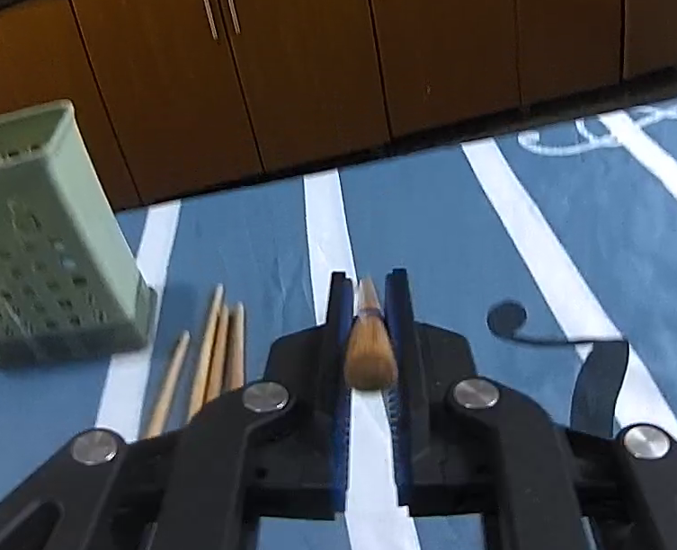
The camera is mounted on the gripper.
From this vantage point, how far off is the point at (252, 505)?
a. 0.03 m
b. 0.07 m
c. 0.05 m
b

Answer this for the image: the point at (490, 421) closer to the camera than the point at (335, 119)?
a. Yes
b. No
a

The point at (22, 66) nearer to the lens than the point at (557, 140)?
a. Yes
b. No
b

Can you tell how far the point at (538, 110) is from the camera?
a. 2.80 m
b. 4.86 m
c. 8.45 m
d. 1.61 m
d

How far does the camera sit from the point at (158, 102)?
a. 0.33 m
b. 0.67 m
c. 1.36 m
c

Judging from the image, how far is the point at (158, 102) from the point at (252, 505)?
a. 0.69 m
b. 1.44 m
b

